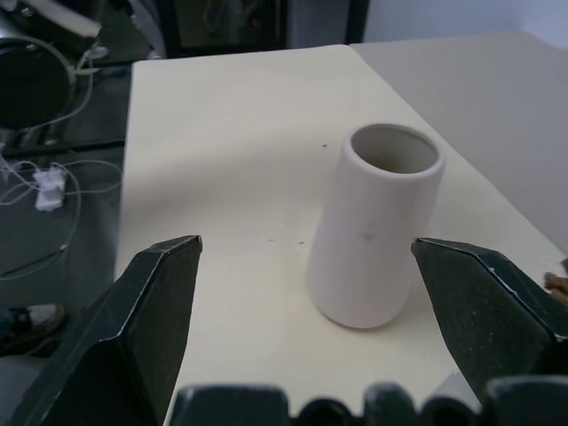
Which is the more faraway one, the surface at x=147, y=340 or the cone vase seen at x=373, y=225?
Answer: I think the cone vase seen at x=373, y=225.
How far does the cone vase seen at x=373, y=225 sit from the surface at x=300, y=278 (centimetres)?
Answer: They're about 11.2 cm apart.
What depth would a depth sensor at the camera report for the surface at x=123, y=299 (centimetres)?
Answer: The depth is 6.3 cm.
